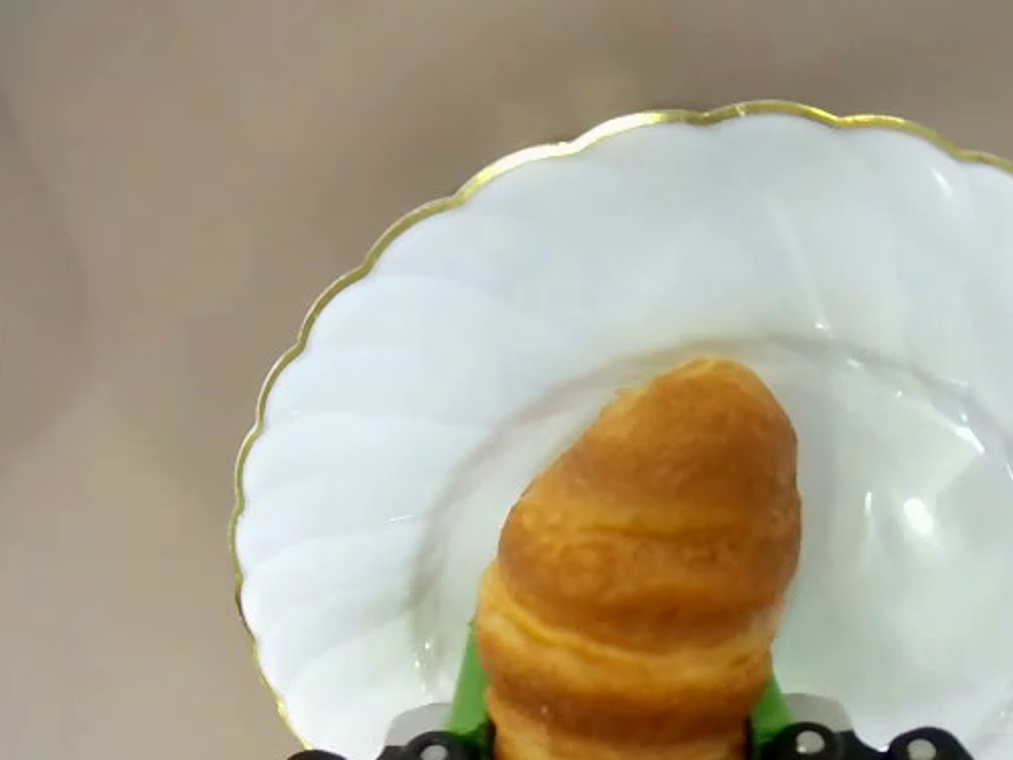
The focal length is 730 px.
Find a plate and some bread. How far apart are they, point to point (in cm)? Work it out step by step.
Plate: at (985, 363), depth ≈ 11.0 cm
Bread: at (643, 606), depth ≈ 9.8 cm
Offset in the image plane ≈ 7.0 cm
Depth offset = 11.0 − 9.8 = 1.2 cm
Total distance = √(offset in the image plane² + depth offset²) = √(7.0² + 1.2²) = 7.1 cm
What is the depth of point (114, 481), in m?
0.160
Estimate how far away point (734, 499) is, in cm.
9.9
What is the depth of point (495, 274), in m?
0.112
